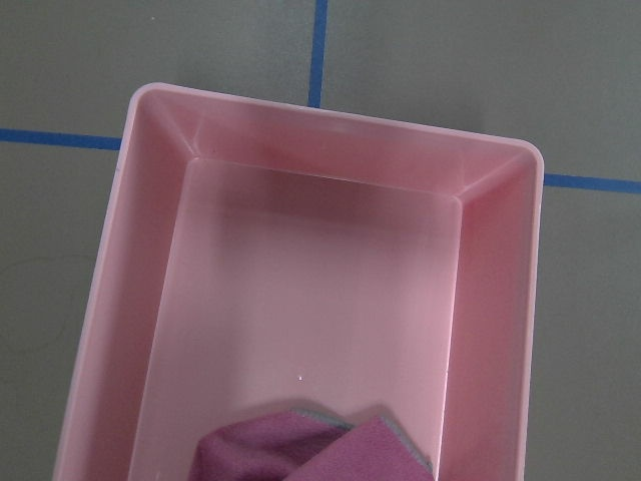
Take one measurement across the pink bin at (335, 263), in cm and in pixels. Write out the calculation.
Real size ≈ 24.6 cm
Edges: (93, 281), (532, 309)
Apparent size = √((532 − 93)² + (309 − 281)²) = 440 px
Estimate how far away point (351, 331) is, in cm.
35.4
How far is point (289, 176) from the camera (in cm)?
36.7
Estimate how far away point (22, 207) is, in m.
0.35
